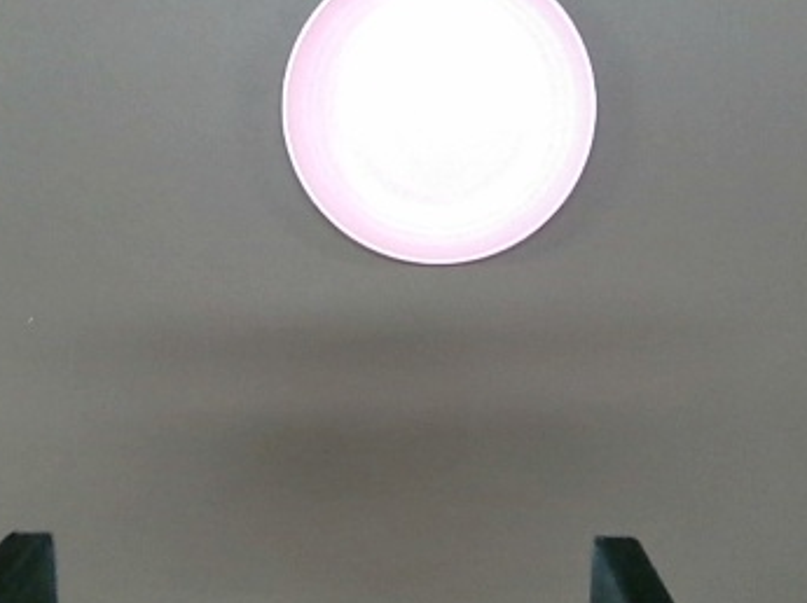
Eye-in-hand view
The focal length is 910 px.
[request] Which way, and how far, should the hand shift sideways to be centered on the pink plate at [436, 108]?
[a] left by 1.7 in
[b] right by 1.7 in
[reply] b
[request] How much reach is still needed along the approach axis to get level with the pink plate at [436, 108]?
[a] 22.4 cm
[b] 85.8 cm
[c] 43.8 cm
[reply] c
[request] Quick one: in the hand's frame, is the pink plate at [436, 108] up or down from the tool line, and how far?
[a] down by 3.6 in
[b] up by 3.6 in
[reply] b
